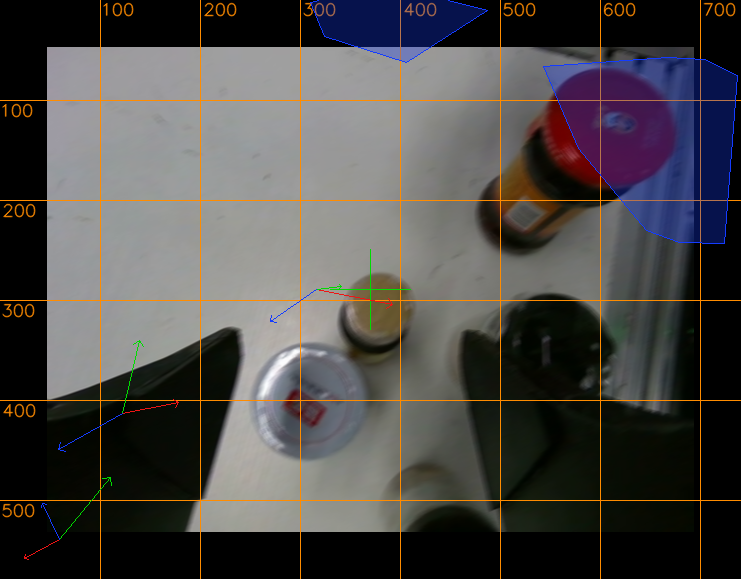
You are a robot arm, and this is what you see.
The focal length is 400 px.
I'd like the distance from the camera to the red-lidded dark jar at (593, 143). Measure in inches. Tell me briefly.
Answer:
Somewhere near 7.8in.
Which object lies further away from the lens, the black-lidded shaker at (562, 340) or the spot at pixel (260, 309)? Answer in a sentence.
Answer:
The spot at pixel (260, 309) sits farther back.
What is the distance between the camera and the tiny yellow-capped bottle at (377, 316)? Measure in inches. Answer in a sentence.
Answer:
It's roughly 6.4in from the lens.
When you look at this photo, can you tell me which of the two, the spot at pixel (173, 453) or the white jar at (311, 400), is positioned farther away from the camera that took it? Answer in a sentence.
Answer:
The white jar at (311, 400) is further.
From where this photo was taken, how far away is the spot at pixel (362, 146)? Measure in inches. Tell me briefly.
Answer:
Around 13.5in.
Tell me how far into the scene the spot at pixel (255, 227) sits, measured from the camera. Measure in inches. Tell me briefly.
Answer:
Looks like 12.9in.
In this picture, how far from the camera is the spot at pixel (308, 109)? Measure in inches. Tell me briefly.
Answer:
About 13.7in.
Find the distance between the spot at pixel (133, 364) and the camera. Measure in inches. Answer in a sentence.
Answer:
Its depth is about 12.0in.
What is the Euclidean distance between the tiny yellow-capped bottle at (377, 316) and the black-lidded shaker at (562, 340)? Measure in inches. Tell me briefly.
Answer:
Around 4.1in.
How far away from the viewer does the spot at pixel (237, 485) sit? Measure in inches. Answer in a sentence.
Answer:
It's roughly 11.4in from the lens.
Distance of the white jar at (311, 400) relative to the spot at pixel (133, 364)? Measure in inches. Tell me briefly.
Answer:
About 7.0in.
